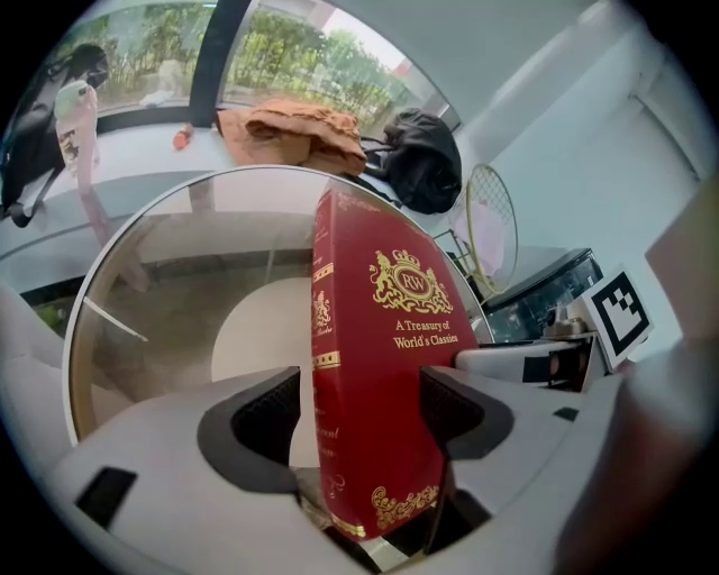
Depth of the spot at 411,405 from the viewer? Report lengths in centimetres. Depth: 7.8cm.
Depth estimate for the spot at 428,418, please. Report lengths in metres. Somewhere near 0.070m.
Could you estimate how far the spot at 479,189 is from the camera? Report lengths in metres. Looks like 0.600m.
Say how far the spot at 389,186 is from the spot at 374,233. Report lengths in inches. I get 23.5in.
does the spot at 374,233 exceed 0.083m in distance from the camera yep
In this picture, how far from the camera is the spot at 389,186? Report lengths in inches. Close to 23.7in.
